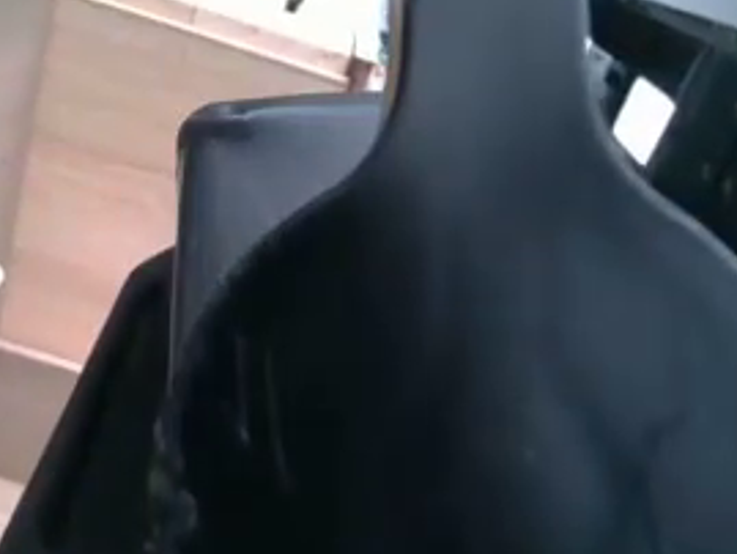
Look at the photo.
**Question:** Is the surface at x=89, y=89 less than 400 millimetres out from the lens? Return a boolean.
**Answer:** False

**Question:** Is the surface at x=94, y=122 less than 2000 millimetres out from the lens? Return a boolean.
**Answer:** True

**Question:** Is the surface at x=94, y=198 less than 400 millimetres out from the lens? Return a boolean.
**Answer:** False

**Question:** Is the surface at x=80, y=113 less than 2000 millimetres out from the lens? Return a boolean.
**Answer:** True

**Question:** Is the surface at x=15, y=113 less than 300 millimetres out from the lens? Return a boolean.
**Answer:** False

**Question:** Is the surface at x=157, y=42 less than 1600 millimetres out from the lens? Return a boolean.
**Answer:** True

